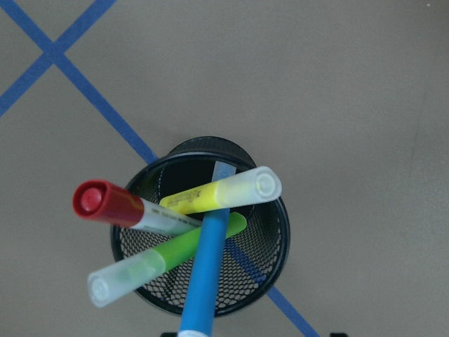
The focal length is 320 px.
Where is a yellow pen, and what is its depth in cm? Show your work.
Location: (226, 193)
Edges: (217, 180), (225, 208)
Span in pixels = √((225 − 217)² + (208 − 180)²) = 29 px
Actual span ≈ 1.5 cm
Depth = focal length × actual span / span in pixels = 320 × 1.5 / 29 = 16.6 cm
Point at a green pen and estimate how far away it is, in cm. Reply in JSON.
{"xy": [158, 262], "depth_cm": 16.4}
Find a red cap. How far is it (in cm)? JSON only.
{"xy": [106, 203], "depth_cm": 12.2}
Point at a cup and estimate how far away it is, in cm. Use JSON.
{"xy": [278, 235], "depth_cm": 17.1}
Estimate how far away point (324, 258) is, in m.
0.268
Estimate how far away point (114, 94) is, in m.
0.241
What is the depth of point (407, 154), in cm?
25.1
